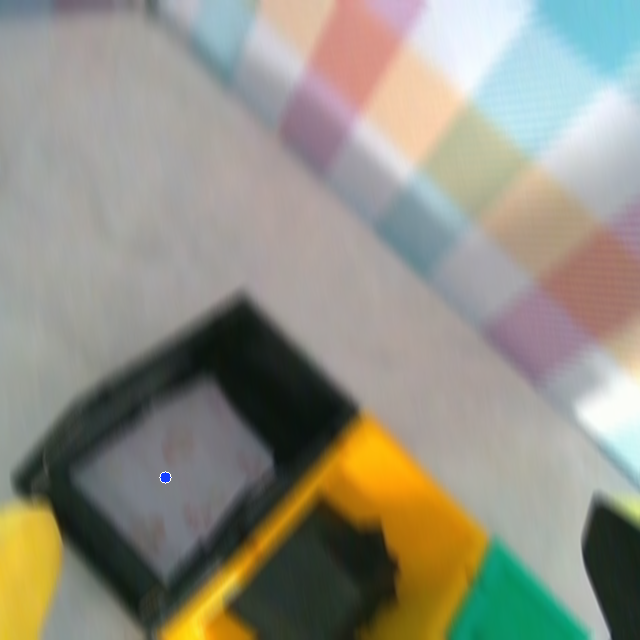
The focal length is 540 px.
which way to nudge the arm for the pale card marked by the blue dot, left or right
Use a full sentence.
To reach the pale card marked by the blue dot, the hand has to go left.
